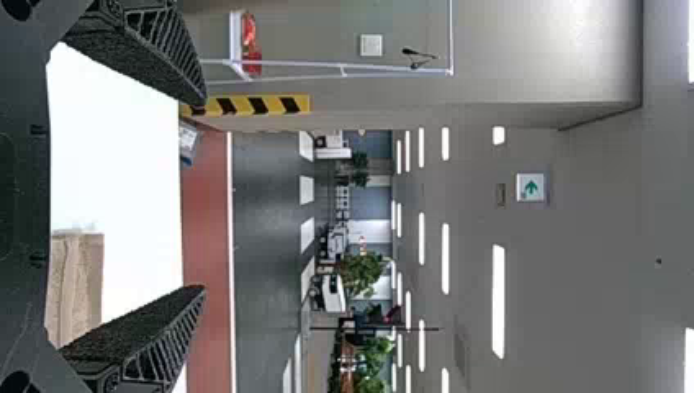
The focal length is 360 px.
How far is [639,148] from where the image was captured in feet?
6.591

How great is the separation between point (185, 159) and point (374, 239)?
9913mm

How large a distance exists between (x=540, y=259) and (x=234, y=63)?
9.569 ft

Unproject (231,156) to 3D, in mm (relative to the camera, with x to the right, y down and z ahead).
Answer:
(-1005, -336, 3084)

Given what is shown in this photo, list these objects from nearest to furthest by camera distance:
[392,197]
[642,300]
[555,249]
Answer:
[642,300] → [555,249] → [392,197]

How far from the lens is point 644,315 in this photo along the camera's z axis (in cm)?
198.7

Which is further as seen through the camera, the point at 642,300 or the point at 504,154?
the point at 504,154

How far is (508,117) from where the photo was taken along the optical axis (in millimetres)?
2369

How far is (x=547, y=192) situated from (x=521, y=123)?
724mm

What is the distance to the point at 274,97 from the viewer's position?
205.8cm

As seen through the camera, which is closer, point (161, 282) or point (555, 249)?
point (161, 282)

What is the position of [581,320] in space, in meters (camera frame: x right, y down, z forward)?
(1.706, 0.910, 2.552)

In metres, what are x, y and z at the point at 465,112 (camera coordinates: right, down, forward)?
(0.745, -0.521, 2.225)

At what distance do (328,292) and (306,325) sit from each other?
815 mm

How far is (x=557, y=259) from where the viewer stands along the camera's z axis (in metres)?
2.858

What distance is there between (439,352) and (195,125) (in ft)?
20.601

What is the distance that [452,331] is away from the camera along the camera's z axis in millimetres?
5991

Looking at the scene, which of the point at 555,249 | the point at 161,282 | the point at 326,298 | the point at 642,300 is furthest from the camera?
the point at 326,298

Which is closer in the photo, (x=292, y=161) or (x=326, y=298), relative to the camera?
(x=292, y=161)

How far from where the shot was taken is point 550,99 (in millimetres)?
1997

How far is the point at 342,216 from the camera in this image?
38.478 feet

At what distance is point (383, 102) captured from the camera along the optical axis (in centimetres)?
204.3

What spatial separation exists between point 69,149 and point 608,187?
273.4 cm
